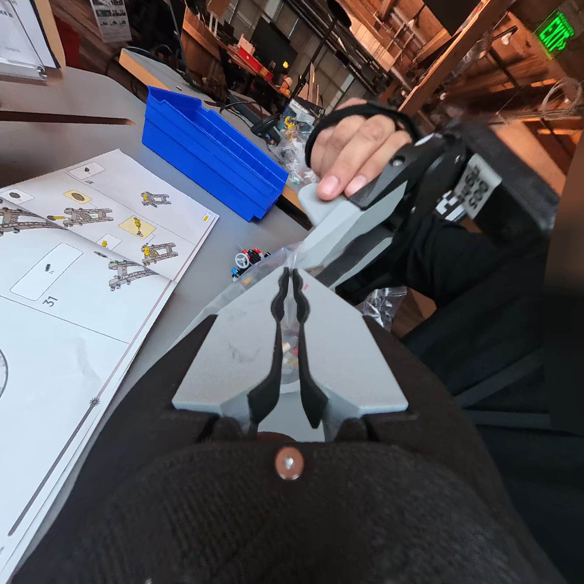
- As seen in the photo, which lies farther from the camera: pixel (360,172) or pixel (446,4)?
= pixel (446,4)
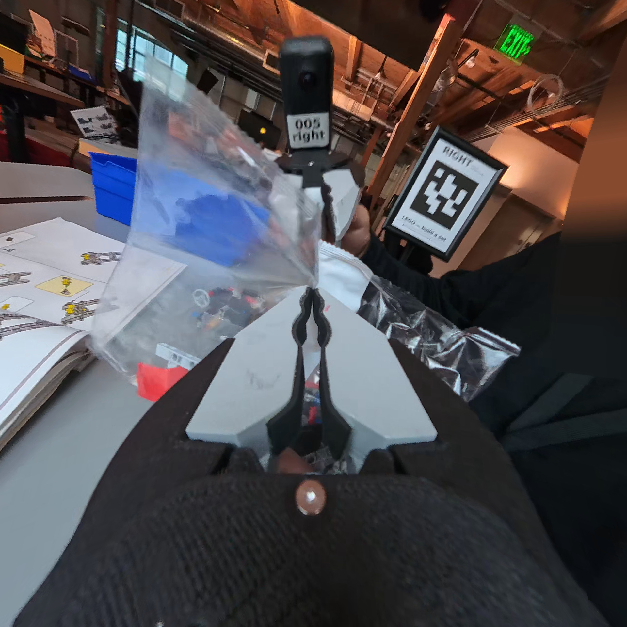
- As seen in the photo, which lies farther from the camera: pixel (617,620) or pixel (517,85)?
= pixel (517,85)
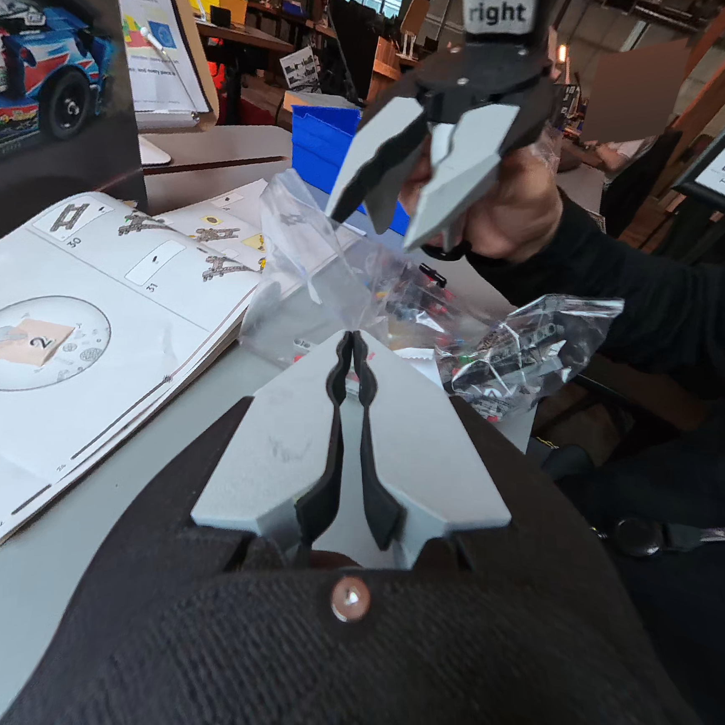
- As seen in the photo, which lies farther from the camera: pixel (105,718) or pixel (593,340)?
= pixel (593,340)
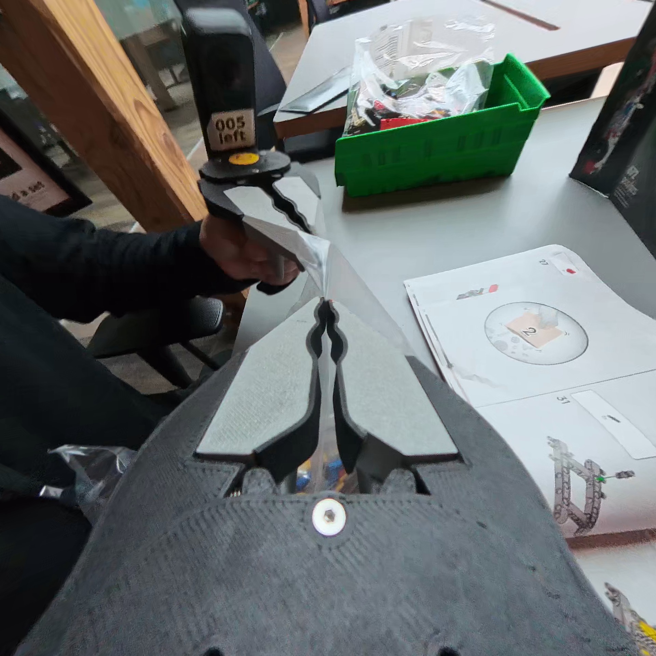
- As seen in the photo, which lies farther from the camera: pixel (333,191) or pixel (372,28)?
= pixel (372,28)
